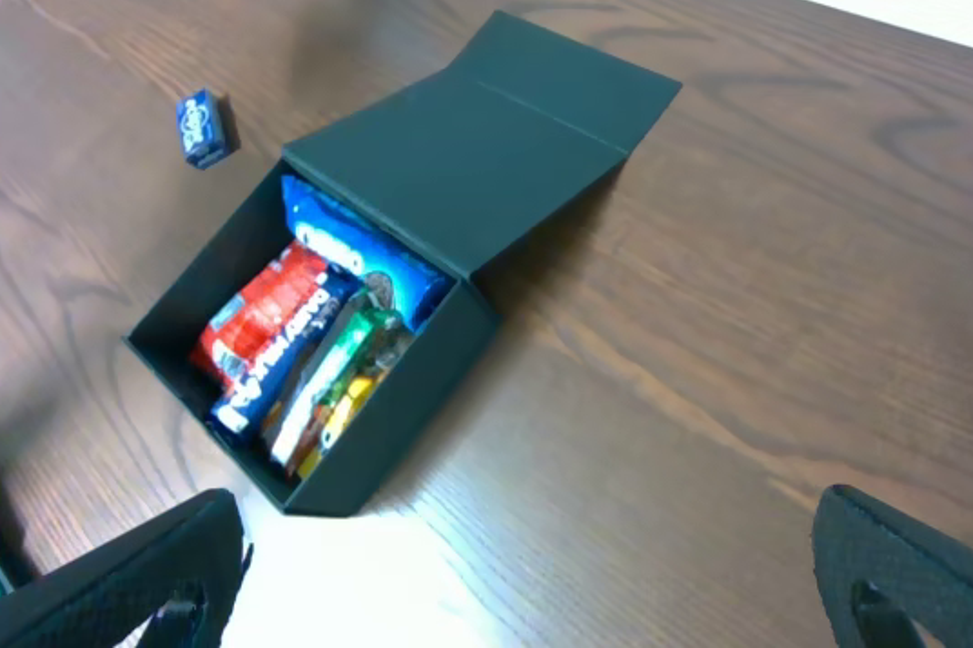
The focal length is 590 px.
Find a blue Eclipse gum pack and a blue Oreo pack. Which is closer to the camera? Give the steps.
Blue Eclipse gum pack: at (200, 120), depth ≈ 57.0 cm
Blue Oreo pack: at (409, 285), depth ≈ 38.0 cm
Comparison: 38.0 < 57.0
Closer to the camera: blue Oreo pack
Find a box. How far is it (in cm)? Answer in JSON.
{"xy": [465, 157], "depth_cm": 45.1}
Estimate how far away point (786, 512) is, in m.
0.353
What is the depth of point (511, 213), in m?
0.409
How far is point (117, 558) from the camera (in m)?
0.074
